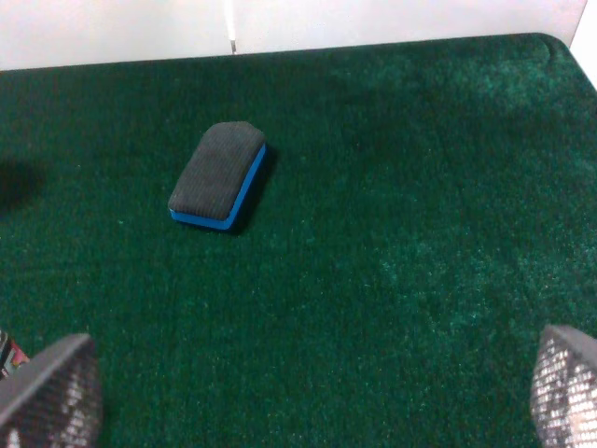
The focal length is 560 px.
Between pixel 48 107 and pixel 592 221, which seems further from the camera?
pixel 48 107

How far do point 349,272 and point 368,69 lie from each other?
11.07 inches

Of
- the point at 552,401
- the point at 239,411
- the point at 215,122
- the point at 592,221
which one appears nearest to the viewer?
the point at 552,401

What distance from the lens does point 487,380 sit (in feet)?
1.288

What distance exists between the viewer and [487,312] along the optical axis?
427 mm

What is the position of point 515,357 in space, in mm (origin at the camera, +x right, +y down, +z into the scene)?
(156, 92, 404)

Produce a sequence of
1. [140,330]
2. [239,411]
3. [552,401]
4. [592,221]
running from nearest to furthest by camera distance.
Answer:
[552,401] < [239,411] < [140,330] < [592,221]

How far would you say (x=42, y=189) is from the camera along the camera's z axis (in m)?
0.523

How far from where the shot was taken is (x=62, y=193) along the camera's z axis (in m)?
0.518

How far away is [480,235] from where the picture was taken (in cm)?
47.5

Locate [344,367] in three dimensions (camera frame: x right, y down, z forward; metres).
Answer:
(0.034, 0.099, 0.401)

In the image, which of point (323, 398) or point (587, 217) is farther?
point (587, 217)

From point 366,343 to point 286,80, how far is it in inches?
13.00

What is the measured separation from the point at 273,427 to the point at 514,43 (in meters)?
0.520

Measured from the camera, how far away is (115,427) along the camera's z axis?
0.377 m

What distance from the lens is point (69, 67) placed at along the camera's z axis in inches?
25.63

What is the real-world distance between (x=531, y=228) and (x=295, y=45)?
0.348 metres

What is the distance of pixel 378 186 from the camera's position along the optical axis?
20.27 inches

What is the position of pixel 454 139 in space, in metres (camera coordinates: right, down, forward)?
(0.155, -0.086, 0.553)

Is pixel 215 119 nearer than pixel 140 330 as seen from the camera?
No

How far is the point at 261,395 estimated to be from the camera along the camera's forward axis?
0.389 metres

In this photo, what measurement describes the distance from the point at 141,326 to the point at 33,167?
0.221 meters

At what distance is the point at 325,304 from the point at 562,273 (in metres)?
0.190
